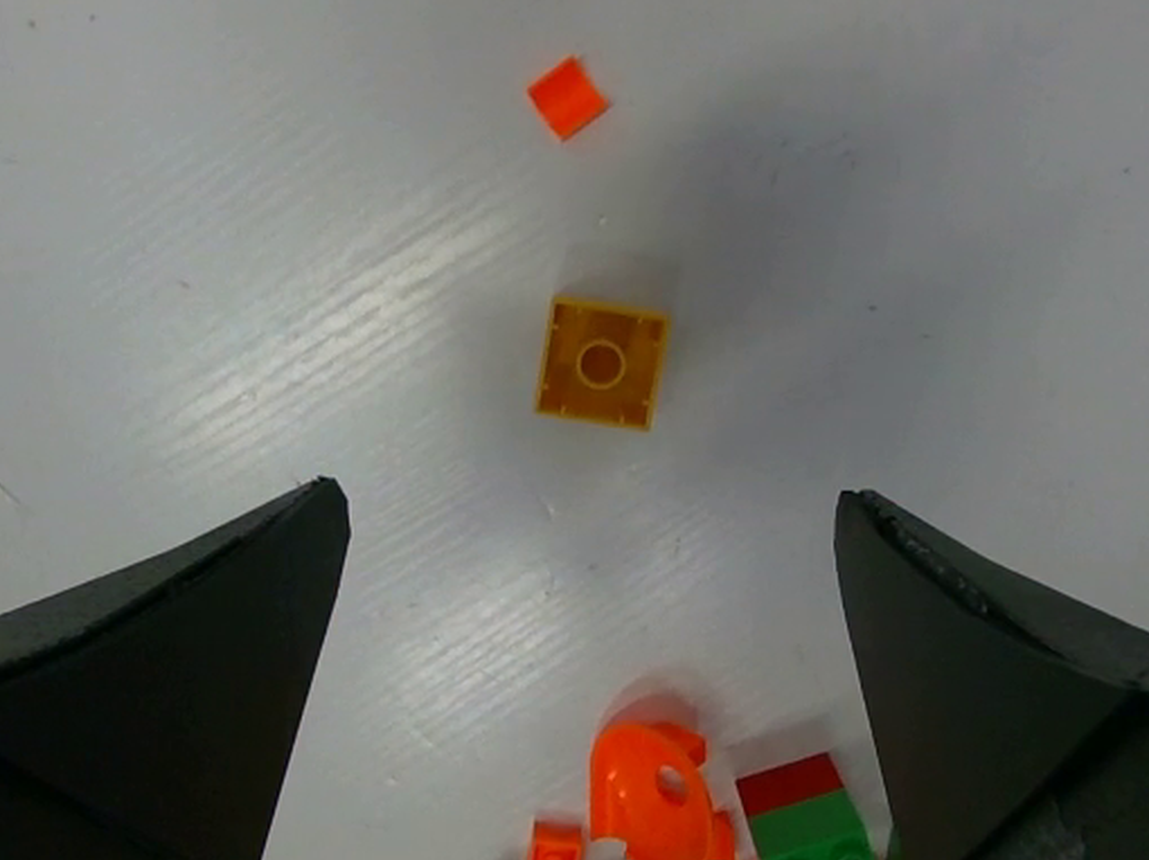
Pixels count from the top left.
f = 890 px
- Would moving the gripper leftward in the image take it from the red lego brick near <778, 786> toward the yellow lego brick near <604, 352>?
[A] no
[B] yes
- [B] yes
- Compared with panning left, does panning the camera right carry less or more chance of the red lego brick near <778, 786> blocking the middle of the view?
[A] less
[B] more
- [B] more
- After a quarter turn clockwise of the image, which of the yellow lego brick near <604, 352> or the red lego brick near <778, 786> lies closer to the right edge?
[A] the red lego brick
[B] the yellow lego brick
- [B] the yellow lego brick
